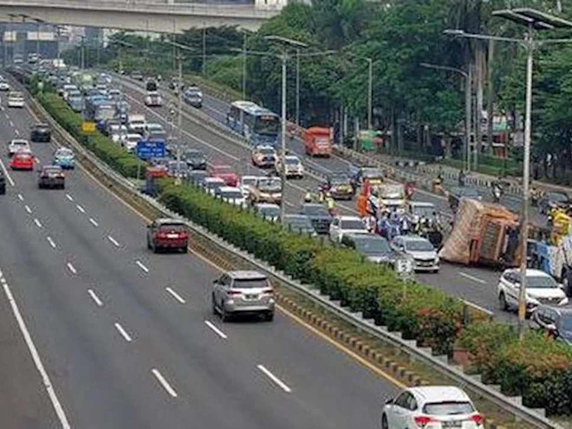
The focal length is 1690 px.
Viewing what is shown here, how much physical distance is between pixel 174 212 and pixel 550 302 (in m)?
28.9

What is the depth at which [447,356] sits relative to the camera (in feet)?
124

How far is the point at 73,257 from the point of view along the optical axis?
61.4 meters

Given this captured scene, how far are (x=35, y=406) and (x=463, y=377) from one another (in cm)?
868

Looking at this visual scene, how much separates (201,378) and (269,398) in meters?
2.84

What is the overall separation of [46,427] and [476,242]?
109 feet

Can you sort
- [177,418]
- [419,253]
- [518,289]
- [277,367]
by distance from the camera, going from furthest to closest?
[419,253] > [518,289] > [277,367] > [177,418]

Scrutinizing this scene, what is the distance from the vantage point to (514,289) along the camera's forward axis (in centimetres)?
4994

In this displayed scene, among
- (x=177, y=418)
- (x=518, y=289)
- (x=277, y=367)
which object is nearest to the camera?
(x=177, y=418)

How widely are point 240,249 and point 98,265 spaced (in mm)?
5039

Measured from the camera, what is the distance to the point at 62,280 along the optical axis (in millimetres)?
54950

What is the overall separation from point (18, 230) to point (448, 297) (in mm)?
32150

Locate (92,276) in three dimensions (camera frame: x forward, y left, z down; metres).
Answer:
(56.16, 6.41, 2.06)

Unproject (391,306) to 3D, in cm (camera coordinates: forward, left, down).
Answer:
(4132, -257, 224)

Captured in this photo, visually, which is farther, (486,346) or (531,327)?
(531,327)

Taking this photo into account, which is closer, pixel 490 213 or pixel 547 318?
pixel 547 318

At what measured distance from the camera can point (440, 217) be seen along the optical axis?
76.7 meters

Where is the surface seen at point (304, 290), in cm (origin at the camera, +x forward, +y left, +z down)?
(4897, -53, 219)

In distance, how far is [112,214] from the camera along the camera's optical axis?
77145mm

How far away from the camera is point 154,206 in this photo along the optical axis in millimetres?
77377

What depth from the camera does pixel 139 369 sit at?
3857cm

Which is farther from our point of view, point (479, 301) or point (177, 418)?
point (479, 301)

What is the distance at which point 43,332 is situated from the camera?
44034 mm
